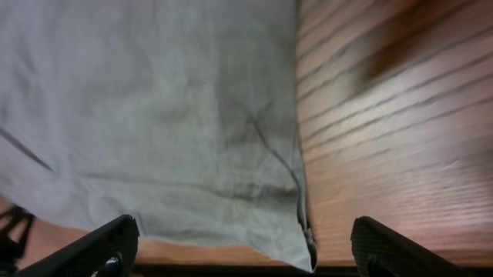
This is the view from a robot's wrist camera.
How long is a straight line from the fingertips to the cloth @ x=148, y=116?
10.9 cm
